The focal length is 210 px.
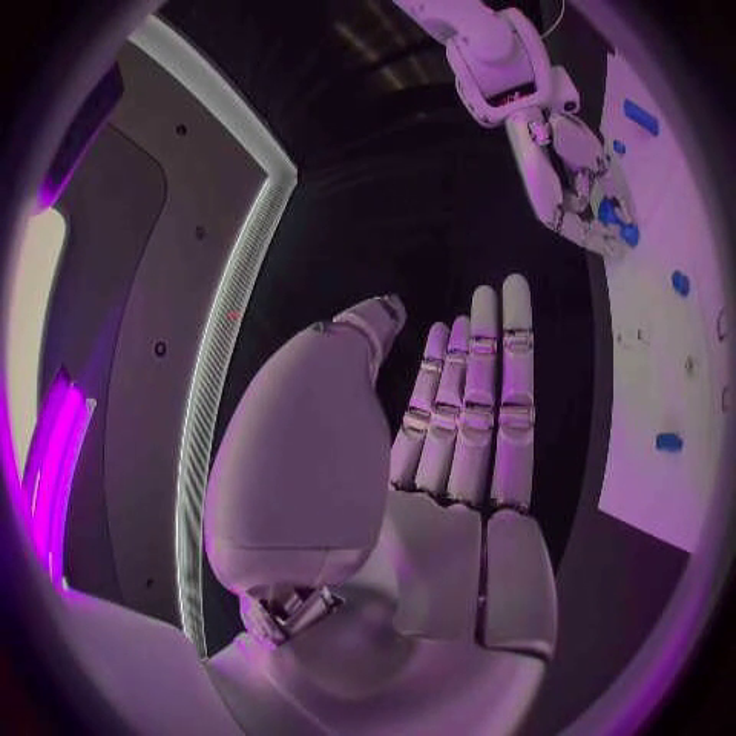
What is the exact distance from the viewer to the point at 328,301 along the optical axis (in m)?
0.862

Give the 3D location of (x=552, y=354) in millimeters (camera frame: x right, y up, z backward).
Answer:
(498, 31, -444)

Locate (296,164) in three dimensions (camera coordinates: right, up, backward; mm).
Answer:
(-624, 1363, -1352)

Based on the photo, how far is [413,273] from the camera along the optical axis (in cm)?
70.7

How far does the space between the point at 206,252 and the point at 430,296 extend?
52.02 inches

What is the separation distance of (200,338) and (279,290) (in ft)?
1.905

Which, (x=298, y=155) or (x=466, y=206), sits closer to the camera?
(x=466, y=206)

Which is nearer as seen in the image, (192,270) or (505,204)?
(505,204)

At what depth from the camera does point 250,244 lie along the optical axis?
3.871 feet

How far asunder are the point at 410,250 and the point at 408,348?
0.317 metres

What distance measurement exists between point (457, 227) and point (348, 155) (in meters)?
0.972

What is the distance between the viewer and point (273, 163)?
1187 mm

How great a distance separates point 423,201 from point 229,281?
118.8 cm

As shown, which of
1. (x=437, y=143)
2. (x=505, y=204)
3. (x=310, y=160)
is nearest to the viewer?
(x=505, y=204)

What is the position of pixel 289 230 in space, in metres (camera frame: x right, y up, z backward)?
(-0.539, 0.723, -1.186)

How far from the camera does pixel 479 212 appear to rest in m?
0.634

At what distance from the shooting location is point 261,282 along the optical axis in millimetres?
1183

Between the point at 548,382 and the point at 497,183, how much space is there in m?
0.650

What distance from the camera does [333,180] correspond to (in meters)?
1.106

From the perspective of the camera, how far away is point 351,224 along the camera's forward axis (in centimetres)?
91.4

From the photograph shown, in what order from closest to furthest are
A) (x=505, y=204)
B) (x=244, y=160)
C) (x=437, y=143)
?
(x=505, y=204) < (x=437, y=143) < (x=244, y=160)

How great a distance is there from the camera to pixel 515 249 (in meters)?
0.548

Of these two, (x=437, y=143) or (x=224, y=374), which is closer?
(x=437, y=143)
